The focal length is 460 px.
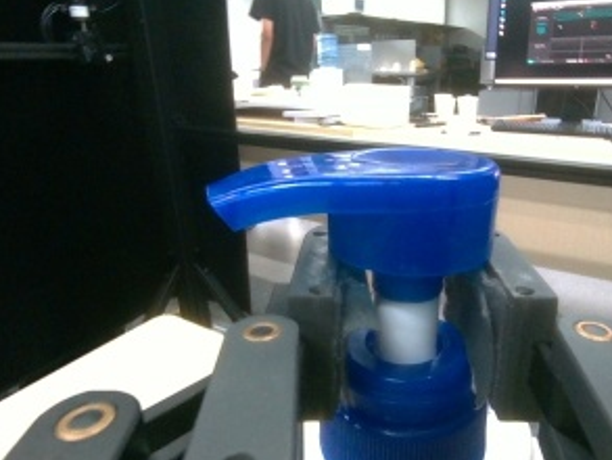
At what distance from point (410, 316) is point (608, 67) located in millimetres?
1790

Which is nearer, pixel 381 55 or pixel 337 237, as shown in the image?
pixel 337 237

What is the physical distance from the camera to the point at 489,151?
1.051 metres

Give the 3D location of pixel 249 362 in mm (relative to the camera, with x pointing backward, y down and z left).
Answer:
(-65, 19, 8)

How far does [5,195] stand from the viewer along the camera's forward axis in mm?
1288

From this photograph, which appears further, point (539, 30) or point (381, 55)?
point (381, 55)

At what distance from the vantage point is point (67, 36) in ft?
4.337

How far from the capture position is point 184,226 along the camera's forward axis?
1626 mm

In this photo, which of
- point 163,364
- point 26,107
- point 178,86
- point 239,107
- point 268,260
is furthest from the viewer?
point 268,260

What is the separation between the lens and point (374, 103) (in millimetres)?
1694

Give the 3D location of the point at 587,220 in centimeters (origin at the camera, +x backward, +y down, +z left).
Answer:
(-131.7, -2.9, -87.7)

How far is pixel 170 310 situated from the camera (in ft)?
5.670

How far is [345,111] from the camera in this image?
5.794 ft

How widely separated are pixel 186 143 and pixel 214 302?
0.594m

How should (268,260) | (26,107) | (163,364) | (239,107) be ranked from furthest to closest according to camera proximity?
(268,260)
(239,107)
(26,107)
(163,364)

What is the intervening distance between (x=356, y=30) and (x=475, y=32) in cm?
134.1

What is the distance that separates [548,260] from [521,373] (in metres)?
1.567

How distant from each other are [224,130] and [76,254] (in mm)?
588

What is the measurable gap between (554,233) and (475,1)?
432.5 cm

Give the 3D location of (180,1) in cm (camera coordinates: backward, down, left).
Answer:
(-135.4, -66.4, 35.8)

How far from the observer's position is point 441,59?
4.924 metres

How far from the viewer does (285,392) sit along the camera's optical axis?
0.059 meters

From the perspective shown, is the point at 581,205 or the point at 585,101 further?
the point at 585,101
